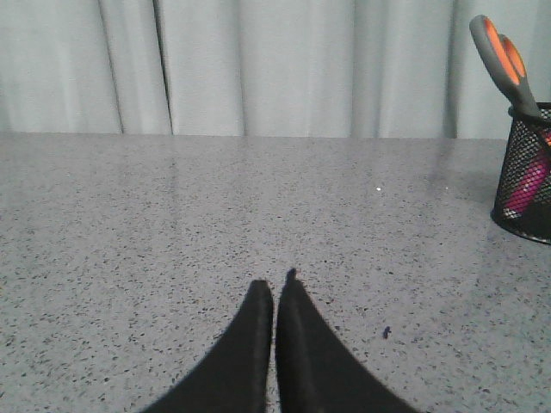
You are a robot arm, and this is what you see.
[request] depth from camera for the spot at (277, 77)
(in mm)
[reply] 617 millimetres
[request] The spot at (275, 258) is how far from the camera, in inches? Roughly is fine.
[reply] 12 inches
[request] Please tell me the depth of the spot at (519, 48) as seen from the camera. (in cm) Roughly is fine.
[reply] 57 centimetres
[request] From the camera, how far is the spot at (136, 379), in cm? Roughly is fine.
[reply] 21 centimetres
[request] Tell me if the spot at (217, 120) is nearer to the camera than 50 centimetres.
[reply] No
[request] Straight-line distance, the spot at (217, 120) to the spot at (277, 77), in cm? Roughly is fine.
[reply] 11 centimetres
